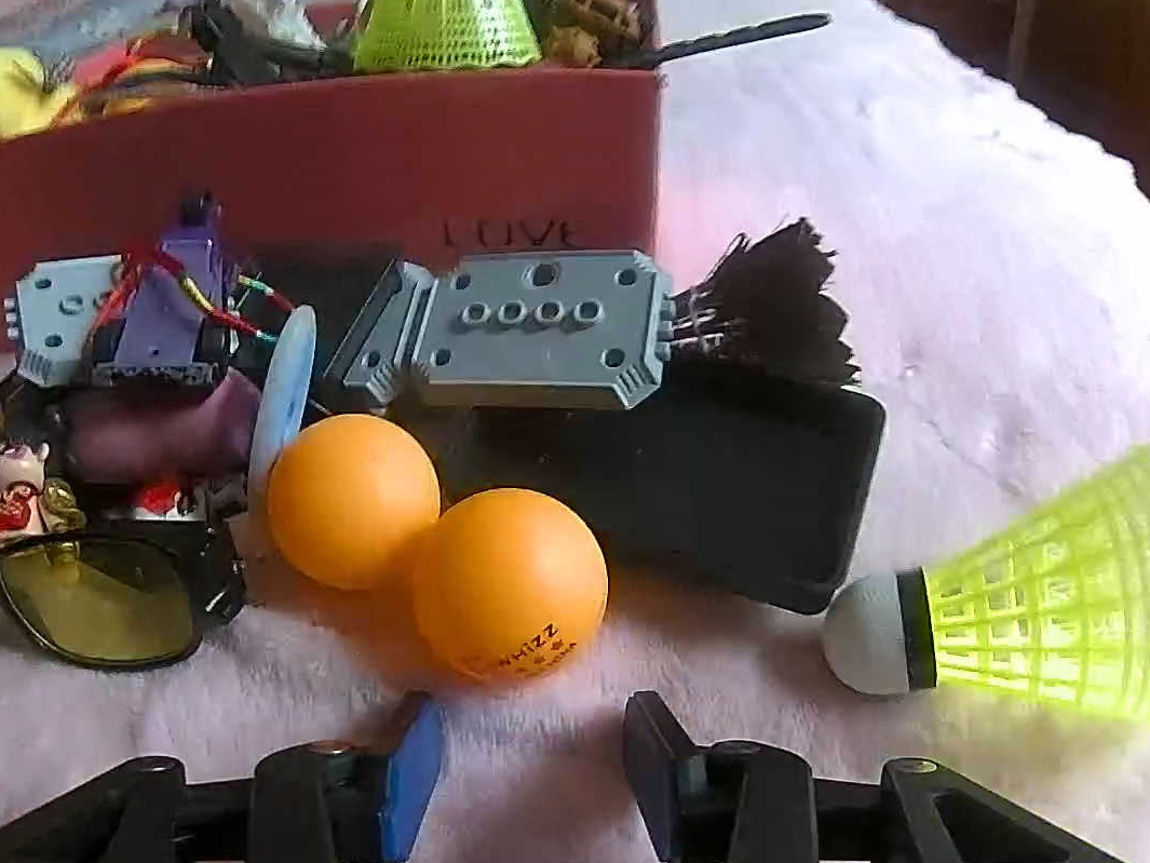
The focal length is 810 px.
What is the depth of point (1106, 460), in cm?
20.6
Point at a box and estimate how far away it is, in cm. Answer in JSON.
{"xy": [444, 167], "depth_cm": 21.0}
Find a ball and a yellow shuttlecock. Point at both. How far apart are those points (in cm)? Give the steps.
Ball: pixel (510, 578), depth ≈ 14.5 cm
Yellow shuttlecock: pixel (1085, 607), depth ≈ 12.5 cm
Difference in the image plane ≈ 10.8 cm
Depth difference = 14.5 - 12.5 = 2.0 cm
Total distance = √(difference in the image plane² + depth difference²) = √(10.8² + 2.0²) = 11.0 cm
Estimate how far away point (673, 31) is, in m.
0.64
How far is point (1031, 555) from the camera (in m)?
0.14
